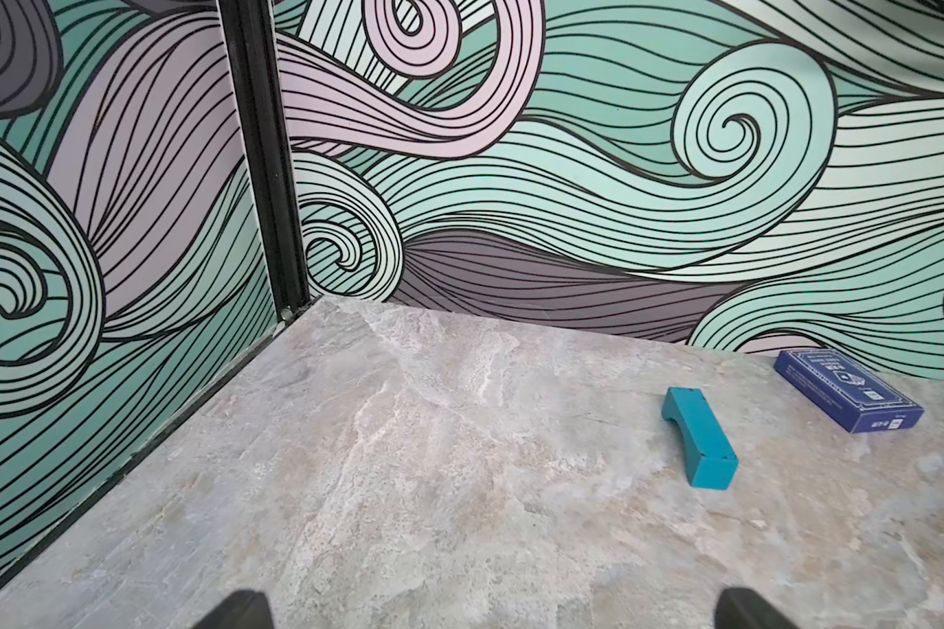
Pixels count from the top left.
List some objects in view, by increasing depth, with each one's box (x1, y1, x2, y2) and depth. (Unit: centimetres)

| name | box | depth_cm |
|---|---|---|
| teal plastic block | [662, 387, 739, 490] | 29.6 |
| blue cardboard box | [775, 349, 923, 433] | 37.0 |

